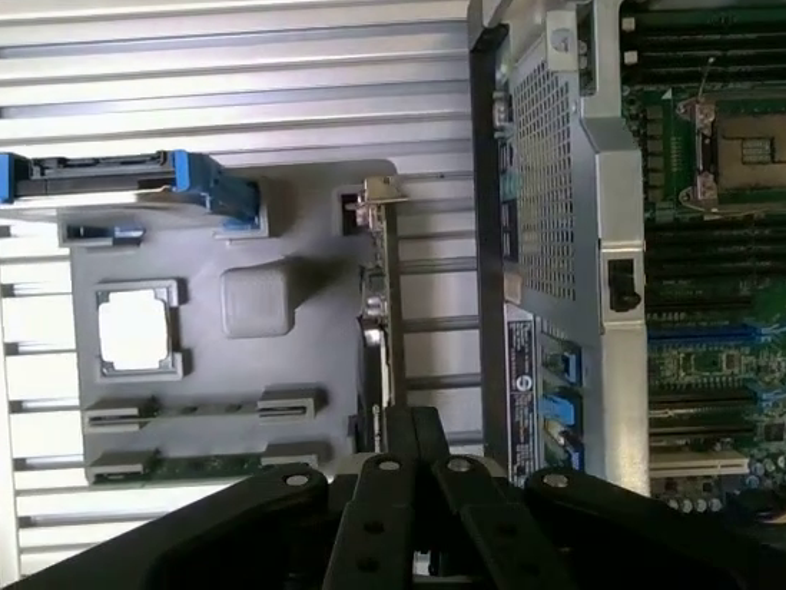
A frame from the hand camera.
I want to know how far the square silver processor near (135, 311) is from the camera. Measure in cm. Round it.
The camera is 36 centimetres from the square silver processor near (135, 311).
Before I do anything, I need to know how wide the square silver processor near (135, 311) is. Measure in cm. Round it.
Just about 5 centimetres.
